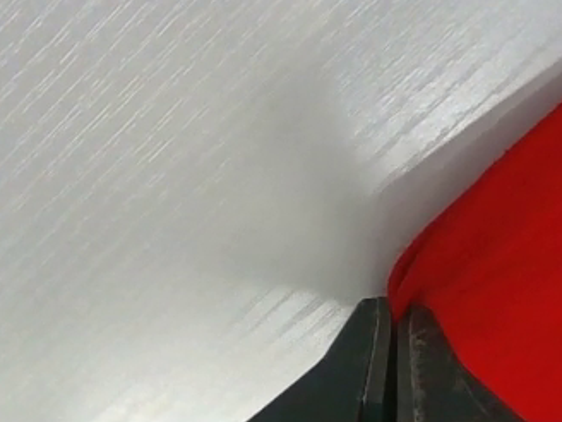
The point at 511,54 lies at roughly 13 cm from the camera.
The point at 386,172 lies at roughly 14 cm from the camera.
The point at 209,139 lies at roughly 13 cm from the camera.
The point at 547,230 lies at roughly 14 cm from the camera.
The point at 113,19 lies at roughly 12 cm from the camera.
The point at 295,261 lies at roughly 15 cm from the camera.
